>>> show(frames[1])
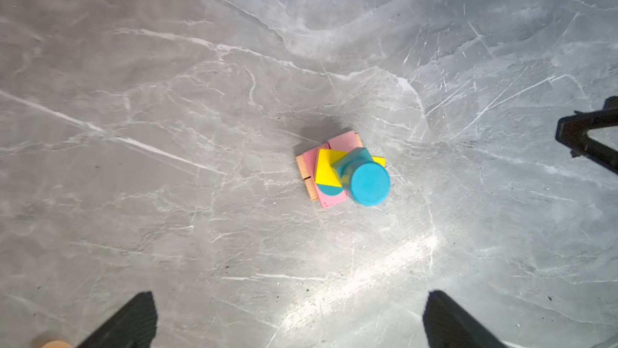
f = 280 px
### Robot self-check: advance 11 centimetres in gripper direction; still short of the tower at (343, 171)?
yes

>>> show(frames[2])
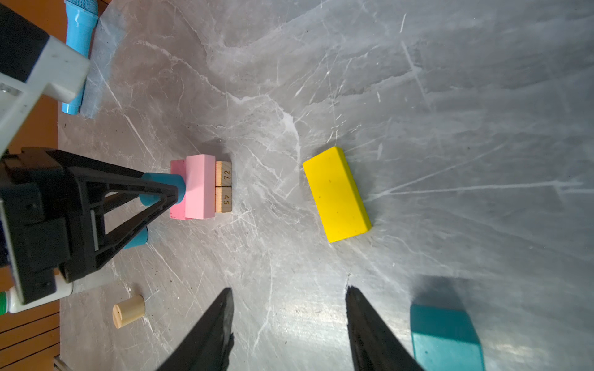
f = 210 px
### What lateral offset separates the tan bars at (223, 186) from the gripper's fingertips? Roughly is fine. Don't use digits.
left seven centimetres

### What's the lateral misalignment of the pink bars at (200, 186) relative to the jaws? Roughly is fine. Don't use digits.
left nine centimetres

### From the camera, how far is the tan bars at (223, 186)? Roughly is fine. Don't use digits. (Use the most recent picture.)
twenty-two centimetres

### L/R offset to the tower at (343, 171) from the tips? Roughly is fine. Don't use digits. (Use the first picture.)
right five centimetres

